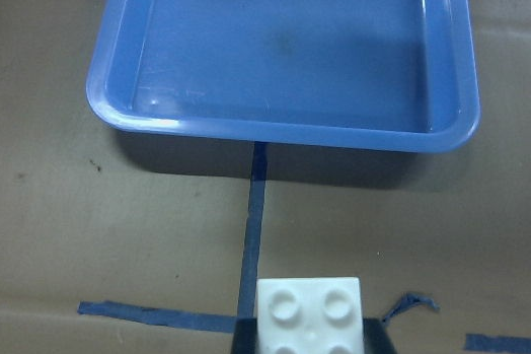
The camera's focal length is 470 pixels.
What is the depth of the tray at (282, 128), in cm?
32.8
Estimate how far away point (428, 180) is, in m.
0.325
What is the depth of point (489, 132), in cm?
34.1
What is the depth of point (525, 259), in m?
0.306
